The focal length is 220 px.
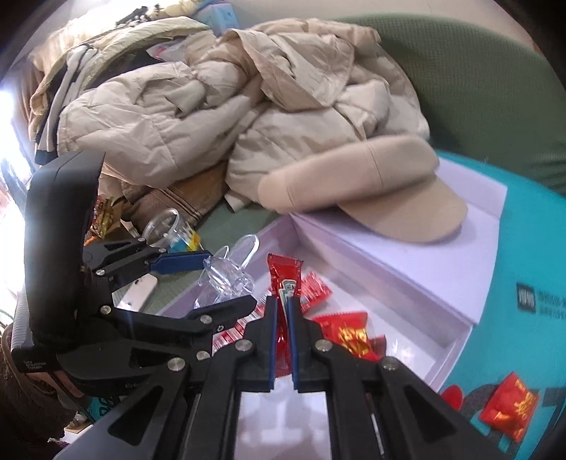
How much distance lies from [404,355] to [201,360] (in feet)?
0.569

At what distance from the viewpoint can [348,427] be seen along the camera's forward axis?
3.9cm

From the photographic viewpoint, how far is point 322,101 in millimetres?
314

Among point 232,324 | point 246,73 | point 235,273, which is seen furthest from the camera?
point 246,73

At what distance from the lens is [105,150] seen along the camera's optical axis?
237 millimetres

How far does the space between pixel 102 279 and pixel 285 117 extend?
0.344 m

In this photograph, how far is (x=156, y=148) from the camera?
28.8 cm

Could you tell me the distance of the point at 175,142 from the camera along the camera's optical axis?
295 mm

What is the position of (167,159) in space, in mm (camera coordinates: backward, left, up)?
(-299, 184, 140)

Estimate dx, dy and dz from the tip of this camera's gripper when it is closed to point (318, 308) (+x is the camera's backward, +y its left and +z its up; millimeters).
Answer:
(-87, -38, -29)

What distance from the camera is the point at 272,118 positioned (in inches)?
12.91

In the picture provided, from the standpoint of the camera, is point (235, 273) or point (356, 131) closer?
point (235, 273)

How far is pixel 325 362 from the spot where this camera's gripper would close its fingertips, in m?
0.063

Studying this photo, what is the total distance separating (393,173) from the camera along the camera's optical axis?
15.8 centimetres

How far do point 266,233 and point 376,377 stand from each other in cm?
19.8

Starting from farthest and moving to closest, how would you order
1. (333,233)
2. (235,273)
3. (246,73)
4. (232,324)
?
(246,73) > (333,233) > (235,273) > (232,324)

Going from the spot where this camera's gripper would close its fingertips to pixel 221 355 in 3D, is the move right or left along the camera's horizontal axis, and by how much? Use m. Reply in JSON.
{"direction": "left", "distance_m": 0.023}

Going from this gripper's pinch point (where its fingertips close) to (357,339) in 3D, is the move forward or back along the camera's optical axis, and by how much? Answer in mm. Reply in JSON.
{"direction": "forward", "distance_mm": 25}

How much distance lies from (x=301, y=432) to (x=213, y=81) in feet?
1.562

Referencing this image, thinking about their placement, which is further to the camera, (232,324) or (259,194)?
(259,194)

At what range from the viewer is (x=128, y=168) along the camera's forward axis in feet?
0.901

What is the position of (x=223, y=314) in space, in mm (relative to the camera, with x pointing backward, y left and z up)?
(-131, 37, -44)

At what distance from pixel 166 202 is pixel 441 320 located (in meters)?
0.437

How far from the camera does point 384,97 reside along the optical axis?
0.296 metres

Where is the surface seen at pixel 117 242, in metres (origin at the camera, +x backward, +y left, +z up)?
(-0.151, 0.142, 0.002)

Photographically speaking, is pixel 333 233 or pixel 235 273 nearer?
pixel 235 273

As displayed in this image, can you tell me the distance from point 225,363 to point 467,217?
0.298 meters
